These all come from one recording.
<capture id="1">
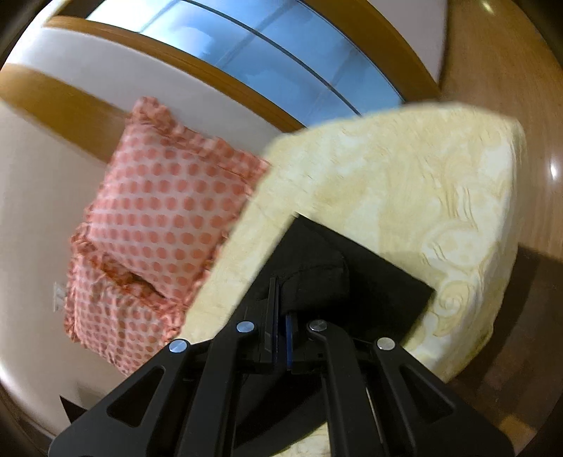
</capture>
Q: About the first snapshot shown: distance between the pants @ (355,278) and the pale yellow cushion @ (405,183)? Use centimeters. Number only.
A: 8.1
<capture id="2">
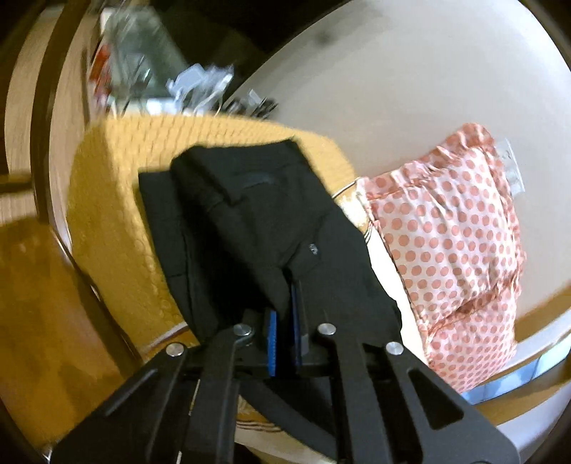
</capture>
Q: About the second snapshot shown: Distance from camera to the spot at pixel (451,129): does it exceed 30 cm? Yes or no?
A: Yes.
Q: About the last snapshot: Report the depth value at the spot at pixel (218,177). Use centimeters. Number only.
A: 13.0
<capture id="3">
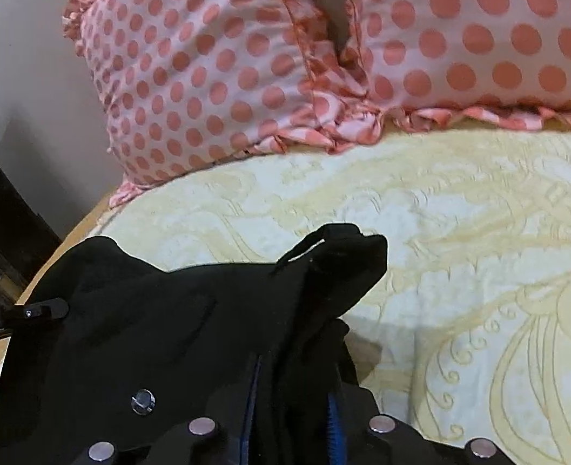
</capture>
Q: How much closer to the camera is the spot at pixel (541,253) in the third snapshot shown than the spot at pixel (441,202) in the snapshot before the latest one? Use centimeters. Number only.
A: 29.3
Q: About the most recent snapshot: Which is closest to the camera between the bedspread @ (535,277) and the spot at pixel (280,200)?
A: bedspread @ (535,277)
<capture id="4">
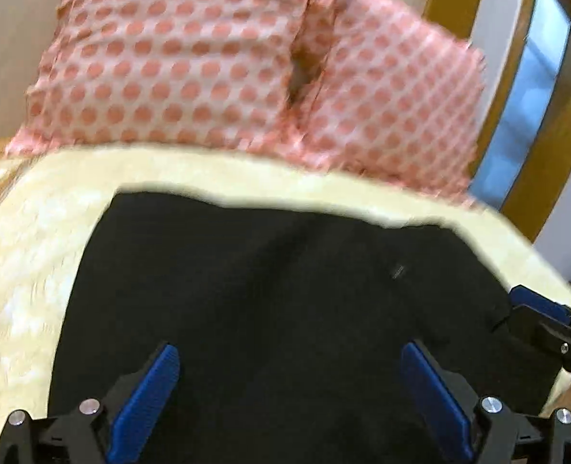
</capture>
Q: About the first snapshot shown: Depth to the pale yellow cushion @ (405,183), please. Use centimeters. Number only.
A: 14.2
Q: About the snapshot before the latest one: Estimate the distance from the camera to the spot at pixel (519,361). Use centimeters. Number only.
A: 10.5
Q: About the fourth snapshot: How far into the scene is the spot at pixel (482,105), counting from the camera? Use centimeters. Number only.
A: 67.6
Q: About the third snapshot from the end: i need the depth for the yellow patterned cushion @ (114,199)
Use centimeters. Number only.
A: 11.4
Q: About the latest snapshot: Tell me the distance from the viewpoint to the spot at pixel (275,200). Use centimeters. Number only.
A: 33.1
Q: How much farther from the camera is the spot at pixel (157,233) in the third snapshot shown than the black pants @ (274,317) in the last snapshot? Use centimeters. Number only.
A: 21.1
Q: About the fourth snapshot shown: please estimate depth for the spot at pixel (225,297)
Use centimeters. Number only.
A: 16.0
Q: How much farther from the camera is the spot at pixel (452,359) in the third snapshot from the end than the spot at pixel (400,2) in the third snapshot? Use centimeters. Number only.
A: 21.8
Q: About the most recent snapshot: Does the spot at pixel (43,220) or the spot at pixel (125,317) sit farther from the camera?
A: spot at pixel (43,220)
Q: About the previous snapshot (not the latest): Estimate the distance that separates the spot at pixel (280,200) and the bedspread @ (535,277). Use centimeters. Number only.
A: 21.3
